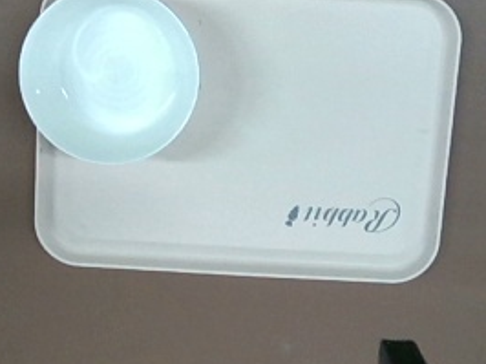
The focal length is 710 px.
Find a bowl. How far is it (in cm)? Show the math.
Position in the image: (110, 75)
Edge pixels: (19, 74), (198, 74)
Size in pixels = 198 - 19 = 179 px
Real size ≈ 11.9 cm
Depth = focal length * real size / size in pixels = 710 * 11.9 / 179 = 47.2 cm
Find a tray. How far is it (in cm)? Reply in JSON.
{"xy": [338, 145], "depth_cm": 53.2}
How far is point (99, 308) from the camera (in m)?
0.548
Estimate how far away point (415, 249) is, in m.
0.543
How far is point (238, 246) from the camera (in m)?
0.542
